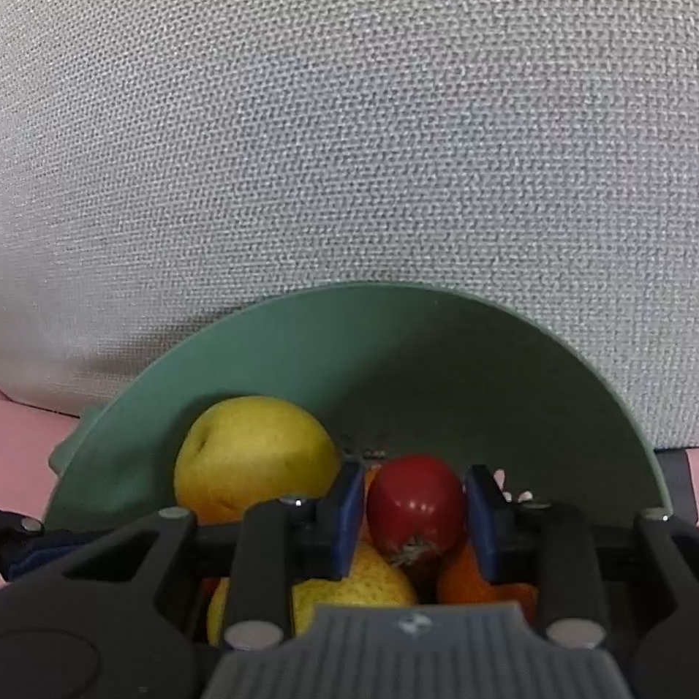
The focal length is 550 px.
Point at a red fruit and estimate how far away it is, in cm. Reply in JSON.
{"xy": [414, 497], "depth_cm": 12.8}
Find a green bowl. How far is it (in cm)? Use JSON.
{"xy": [401, 368], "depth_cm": 19.4}
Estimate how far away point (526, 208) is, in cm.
15.7
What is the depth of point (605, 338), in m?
0.18
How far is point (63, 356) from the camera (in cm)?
25.4
